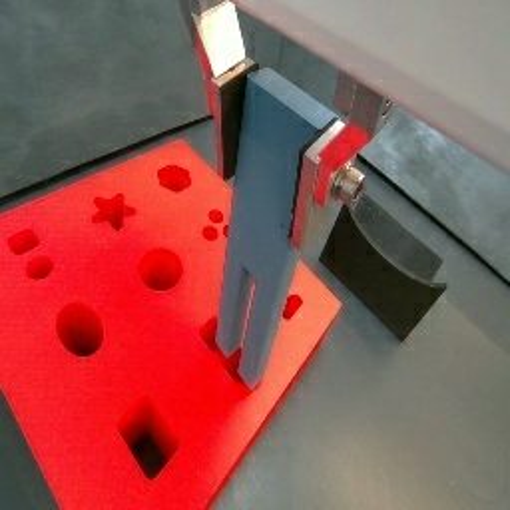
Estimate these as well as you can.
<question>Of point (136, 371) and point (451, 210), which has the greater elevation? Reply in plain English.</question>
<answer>Point (136, 371) is higher.</answer>
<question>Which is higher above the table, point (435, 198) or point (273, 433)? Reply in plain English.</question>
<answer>Point (435, 198) is higher.</answer>
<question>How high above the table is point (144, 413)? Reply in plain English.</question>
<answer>It's 0.031 meters up.</answer>
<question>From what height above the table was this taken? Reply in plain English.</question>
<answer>It's 0.247 meters up.</answer>
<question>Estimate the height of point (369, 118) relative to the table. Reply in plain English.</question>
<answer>It's 0.213 meters up.</answer>
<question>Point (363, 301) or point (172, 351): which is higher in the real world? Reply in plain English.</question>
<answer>It's point (172, 351).</answer>
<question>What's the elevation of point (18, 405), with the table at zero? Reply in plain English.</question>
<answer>It's 0.050 meters up.</answer>
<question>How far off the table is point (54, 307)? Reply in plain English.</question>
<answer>It's 0.049 meters up.</answer>
